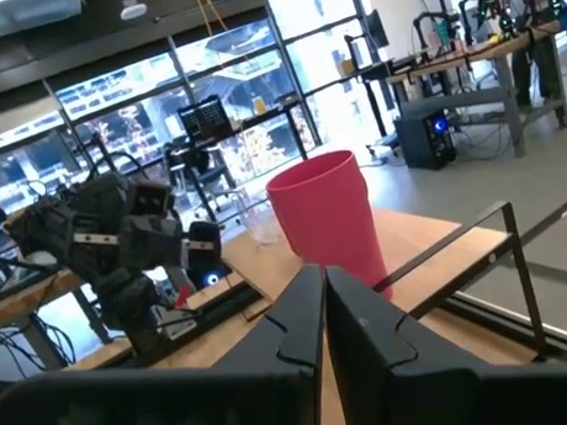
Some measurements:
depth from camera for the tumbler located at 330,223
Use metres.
Maybe 0.299 m.
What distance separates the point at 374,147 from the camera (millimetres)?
It's 4669 mm away.
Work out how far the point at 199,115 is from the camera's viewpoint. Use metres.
4.407 m, roughly.
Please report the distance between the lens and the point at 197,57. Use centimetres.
The camera is 473.6 cm from the point at 197,57.
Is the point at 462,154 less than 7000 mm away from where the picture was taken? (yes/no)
Yes.
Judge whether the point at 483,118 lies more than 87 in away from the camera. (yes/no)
Yes.
